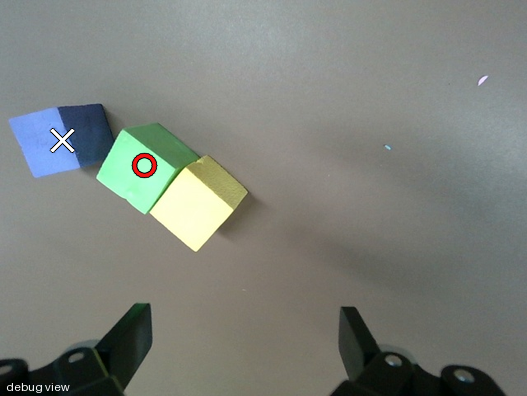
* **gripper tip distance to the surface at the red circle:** 188 mm
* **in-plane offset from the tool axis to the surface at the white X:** 183 mm left, 108 mm up
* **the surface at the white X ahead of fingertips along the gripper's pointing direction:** 145 mm
